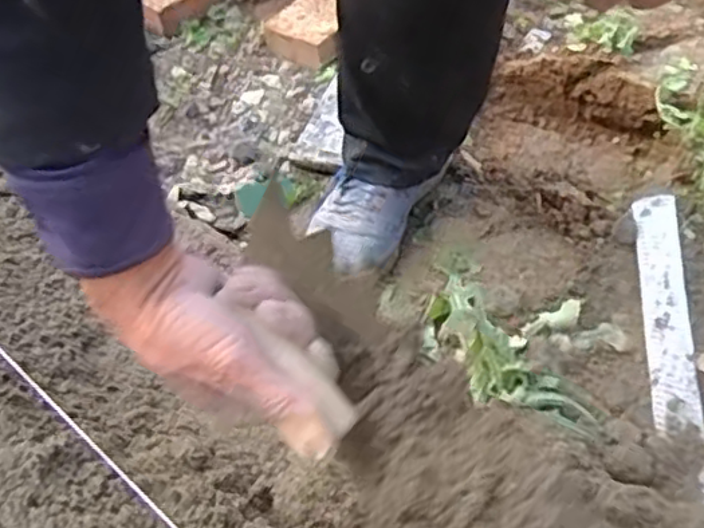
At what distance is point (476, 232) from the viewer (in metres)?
0.85

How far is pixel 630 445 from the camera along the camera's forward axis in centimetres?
67.7

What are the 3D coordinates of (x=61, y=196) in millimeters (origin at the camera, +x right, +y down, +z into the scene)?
(-144, -34, 377)

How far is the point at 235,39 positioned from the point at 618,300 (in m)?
0.71

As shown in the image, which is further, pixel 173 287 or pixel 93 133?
pixel 173 287

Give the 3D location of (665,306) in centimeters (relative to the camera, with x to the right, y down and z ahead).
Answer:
(30.7, 4.1, 76.4)

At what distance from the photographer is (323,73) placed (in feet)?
3.58

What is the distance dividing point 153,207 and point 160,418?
0.805 feet

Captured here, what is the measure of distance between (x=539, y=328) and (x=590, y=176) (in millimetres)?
260

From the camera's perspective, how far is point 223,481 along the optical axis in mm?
519

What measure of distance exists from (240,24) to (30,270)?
0.63m

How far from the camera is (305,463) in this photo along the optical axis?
0.55m

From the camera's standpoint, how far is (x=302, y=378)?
1.345ft

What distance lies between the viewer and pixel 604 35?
3.184 ft

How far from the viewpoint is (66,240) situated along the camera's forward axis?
0.40 metres

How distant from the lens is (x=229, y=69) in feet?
3.79

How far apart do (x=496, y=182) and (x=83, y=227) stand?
0.60m

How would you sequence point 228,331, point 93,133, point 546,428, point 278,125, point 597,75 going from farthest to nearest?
point 278,125
point 597,75
point 546,428
point 228,331
point 93,133

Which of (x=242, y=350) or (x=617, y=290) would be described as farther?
(x=617, y=290)

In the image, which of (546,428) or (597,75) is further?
(597,75)

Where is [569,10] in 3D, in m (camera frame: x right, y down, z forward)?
(0.312, -0.367, 1.116)

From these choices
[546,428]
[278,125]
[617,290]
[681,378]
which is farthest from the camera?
[278,125]

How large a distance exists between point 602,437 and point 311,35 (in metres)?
0.71
